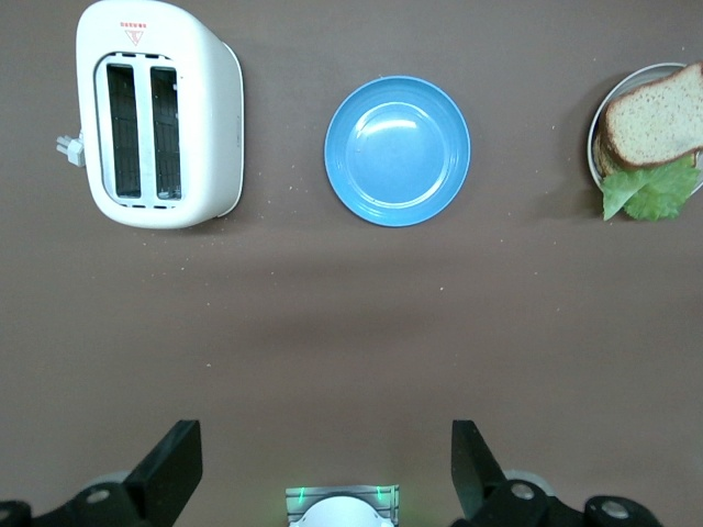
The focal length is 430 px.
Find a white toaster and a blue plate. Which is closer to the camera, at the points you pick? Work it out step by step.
White toaster: pixel (159, 111), depth ≈ 43.5 cm
Blue plate: pixel (398, 150), depth ≈ 59.3 cm
Comparison: 43.5 < 59.3
Closer to the camera: white toaster
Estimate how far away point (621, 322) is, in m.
0.683
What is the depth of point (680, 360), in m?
0.705
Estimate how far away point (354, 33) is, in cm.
55.9
